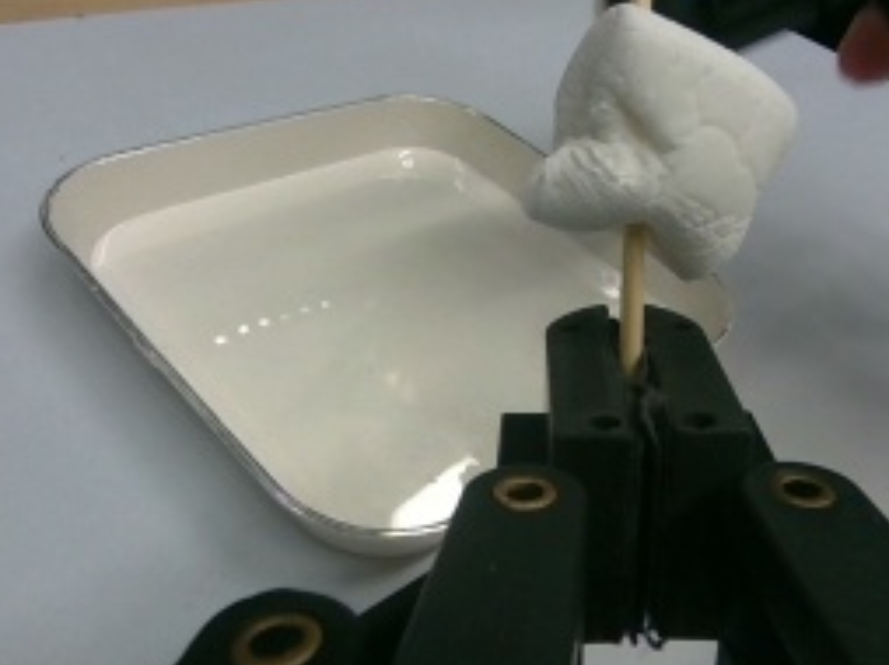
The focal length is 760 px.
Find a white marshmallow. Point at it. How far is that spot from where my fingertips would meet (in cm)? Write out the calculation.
Where the fingertips would meet: at (610, 397), depth ≈ 11.4 cm
White marshmallow: at (663, 145), depth ≈ 9.6 cm
Forward = object depth − fingertip depth = 9.6 − 11.4 = -1.8 cm
Right of the fingertips ≈ 0.5 cm
Down from the fingertips ≈ -3.3 cm
Total distance = √(forward² + right² + down²) = √((-1.8)² + 0.5² + (-3.3)²) = 3.8 cm
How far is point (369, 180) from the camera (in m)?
0.263
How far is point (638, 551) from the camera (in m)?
0.081
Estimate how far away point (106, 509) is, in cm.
15.7
